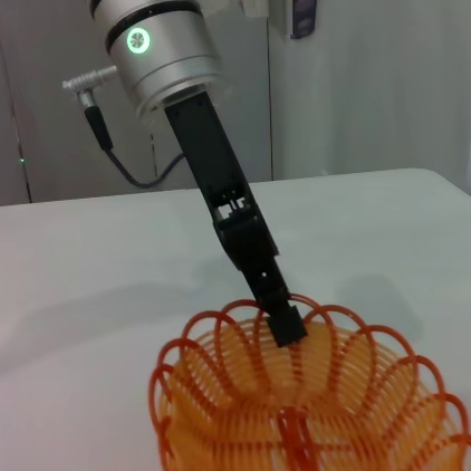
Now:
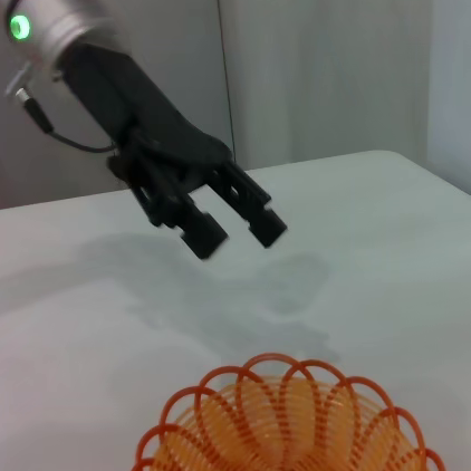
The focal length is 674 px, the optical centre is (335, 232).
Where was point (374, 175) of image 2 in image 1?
[409, 194]
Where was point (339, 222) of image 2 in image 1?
[369, 241]
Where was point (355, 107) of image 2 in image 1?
[396, 122]
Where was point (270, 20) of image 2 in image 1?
[318, 29]
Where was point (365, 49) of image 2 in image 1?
[411, 64]
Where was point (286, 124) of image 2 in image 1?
[325, 134]
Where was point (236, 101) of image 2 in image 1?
[277, 106]
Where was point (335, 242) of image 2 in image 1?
[363, 262]
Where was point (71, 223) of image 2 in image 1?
[99, 220]
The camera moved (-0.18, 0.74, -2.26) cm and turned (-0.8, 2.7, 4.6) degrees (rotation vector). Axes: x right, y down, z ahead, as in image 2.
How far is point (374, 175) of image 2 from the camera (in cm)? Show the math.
Same point in image 1: (409, 194)
Lens distortion: small
Corrected for the turn = (409, 194) rotated by (0.8, -2.7, -4.6) degrees = (373, 180)
Shift in y = 180 - 175 = 5 px, too small to triangulate
Estimated depth: about 82.2 cm
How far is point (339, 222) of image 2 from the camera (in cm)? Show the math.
Same point in image 1: (369, 241)
Lens distortion: small
Corrected for the turn = (369, 241) rotated by (0.8, -2.7, -4.6) degrees = (337, 230)
Shift in y = 230 - 222 = 8 px, too small to triangulate
Estimated depth: about 69.7 cm
